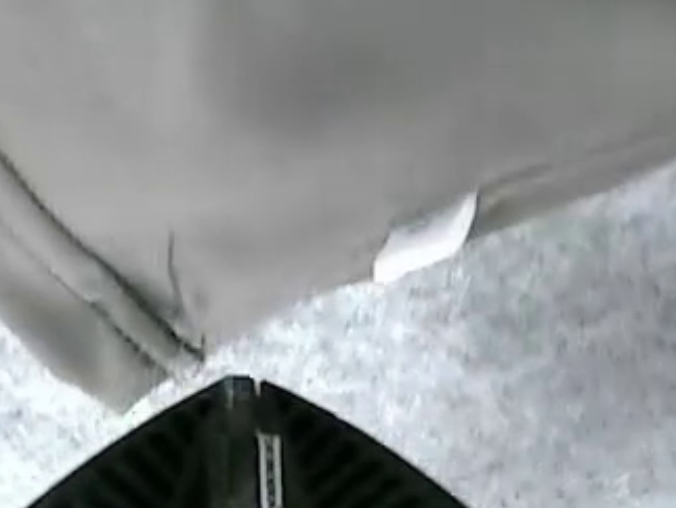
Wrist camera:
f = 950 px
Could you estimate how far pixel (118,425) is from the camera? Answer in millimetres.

approximately 195 mm

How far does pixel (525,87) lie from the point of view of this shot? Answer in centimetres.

approximately 16.2 cm

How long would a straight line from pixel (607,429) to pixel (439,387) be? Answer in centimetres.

approximately 3.7 cm

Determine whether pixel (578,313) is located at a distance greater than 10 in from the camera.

no

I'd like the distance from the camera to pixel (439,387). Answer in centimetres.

approximately 19.3 cm

